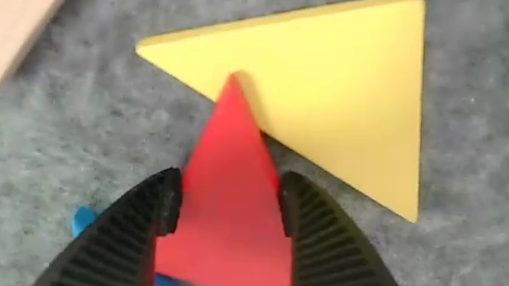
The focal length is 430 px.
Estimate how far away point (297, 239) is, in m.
0.10
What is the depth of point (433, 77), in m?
0.12
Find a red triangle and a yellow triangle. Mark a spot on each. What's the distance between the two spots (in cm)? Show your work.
Red triangle: pixel (229, 245), depth ~ 12.8 cm
Yellow triangle: pixel (331, 73), depth ~ 11.3 cm
Gap in the image plane ~ 5.7 cm
Depth gap = 12.8 - 11.3 = 1.5 cm
Total distance = sqrt(gap in the image plane**2 + depth gap**2) = sqrt(5.7**2 + 1.5**2) = 5.9 cm
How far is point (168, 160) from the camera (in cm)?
12.8
